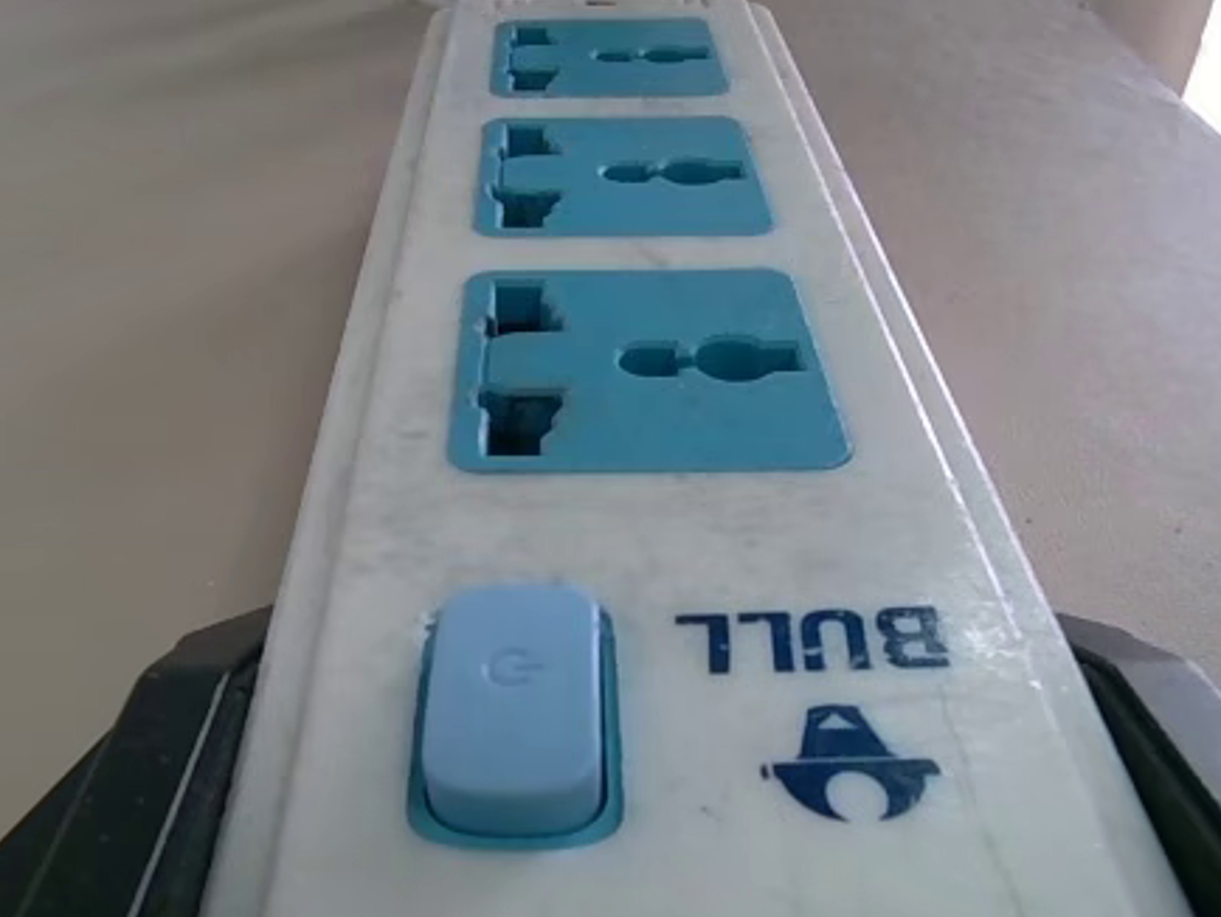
(1) Width of the pale blue switch at (516, 670) please. Measure in inches.
Solution: 0.4
